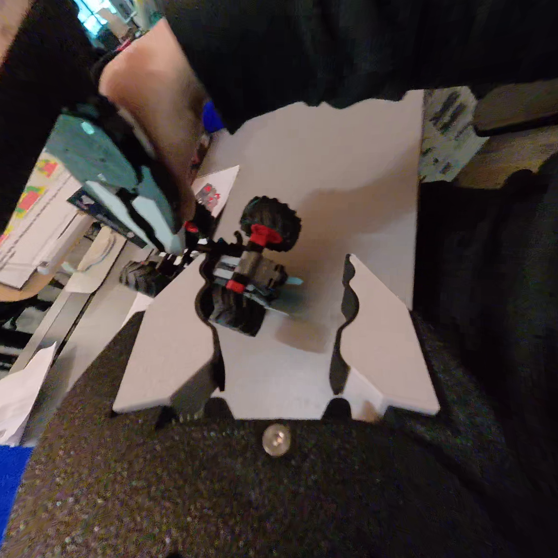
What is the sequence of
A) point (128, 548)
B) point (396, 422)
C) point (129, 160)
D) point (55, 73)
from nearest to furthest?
1. point (128, 548)
2. point (396, 422)
3. point (55, 73)
4. point (129, 160)

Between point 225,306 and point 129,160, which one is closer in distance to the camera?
point 129,160

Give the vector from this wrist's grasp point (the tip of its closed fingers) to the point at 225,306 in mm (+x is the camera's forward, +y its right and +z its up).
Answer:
(33, -42, -36)

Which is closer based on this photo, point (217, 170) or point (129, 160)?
point (129, 160)

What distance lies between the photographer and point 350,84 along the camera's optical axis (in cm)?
15.2

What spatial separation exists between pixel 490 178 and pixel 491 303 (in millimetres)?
1072

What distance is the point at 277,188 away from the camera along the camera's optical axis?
1.223 ft

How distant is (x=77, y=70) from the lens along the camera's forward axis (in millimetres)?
116

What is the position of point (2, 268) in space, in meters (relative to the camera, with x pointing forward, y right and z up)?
(0.376, -0.445, 0.016)

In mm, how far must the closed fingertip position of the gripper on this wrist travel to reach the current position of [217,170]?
424

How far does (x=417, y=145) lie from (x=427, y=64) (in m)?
0.15

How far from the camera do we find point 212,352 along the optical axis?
73 mm

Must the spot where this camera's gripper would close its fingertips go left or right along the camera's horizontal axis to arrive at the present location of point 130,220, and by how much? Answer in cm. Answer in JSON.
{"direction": "left", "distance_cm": 13.6}

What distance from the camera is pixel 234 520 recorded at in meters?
0.04

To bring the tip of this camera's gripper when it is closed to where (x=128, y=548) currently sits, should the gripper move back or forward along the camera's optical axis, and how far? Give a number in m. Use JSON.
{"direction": "back", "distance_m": 0.116}

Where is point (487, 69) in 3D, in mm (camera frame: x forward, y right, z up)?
(157, 140, 140)

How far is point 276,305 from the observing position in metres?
0.27

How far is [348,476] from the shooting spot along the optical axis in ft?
0.15

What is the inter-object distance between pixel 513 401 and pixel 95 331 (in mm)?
568

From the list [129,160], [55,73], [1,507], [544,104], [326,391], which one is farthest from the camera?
[544,104]

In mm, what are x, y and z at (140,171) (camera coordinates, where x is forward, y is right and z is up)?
(151, -89, 69)

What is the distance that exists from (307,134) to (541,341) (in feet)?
1.32

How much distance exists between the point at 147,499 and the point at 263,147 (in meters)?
0.50

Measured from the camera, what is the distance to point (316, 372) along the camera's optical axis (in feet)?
0.72

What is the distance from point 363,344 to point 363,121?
0.39 meters

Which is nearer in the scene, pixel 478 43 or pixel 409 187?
pixel 478 43

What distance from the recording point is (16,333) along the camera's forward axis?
0.68 metres
